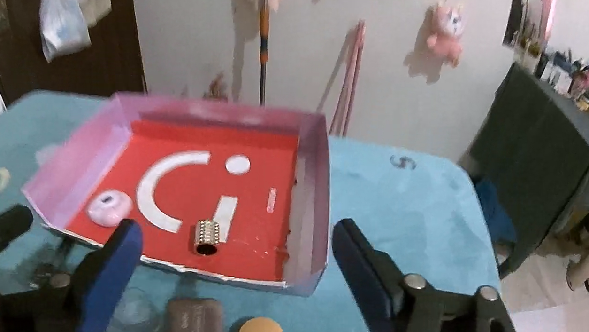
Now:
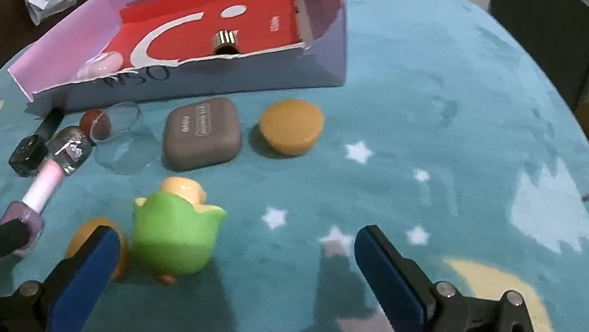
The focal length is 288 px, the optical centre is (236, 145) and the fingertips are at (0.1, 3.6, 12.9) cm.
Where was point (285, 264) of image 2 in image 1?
out of view
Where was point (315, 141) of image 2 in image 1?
out of view
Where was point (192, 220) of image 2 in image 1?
out of view
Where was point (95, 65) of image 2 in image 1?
[107, 211]
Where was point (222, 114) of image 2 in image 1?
[213, 319]
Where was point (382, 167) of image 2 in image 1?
out of view
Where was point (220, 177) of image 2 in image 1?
out of view
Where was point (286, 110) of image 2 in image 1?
[258, 328]
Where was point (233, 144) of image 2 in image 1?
out of view
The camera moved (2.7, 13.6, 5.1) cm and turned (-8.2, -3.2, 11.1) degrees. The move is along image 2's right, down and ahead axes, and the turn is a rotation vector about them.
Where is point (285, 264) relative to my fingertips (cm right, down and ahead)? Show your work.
Match in image 1: out of view, so can't triangulate
Depth by eye ≈ 12.5 cm
Right of the camera ≈ 2.3 cm
Down from the camera ≈ 5.6 cm
Offset = (right, down, depth) − fingertips = (2.3, 5.6, 12.5) − (0.1, 3.6, 12.9) = (2.2, 2.0, -0.4) cm
If I closed now, would that point be between the fingertips? maybe
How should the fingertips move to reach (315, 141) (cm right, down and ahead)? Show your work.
Match in image 1: out of view, so can't triangulate
Depth by eye ≈ 15.9 cm
Right of the camera = (x − centre x) × depth ÷ focal length = (315 − 236) × 15.9 ÷ 288 = 4.4 cm
Down from the camera = (y − centre y) × depth ÷ focal length = (141 − 145) × 15.9 ÷ 288 = -0.2 cm
Offset = (right, down, depth) − fingertips = (4.4, -0.2, 15.9) − (0.1, 3.6, 12.9) = (4.3, -3.8, 3.0) cm
If I closed now, would that point be between the fingertips? no
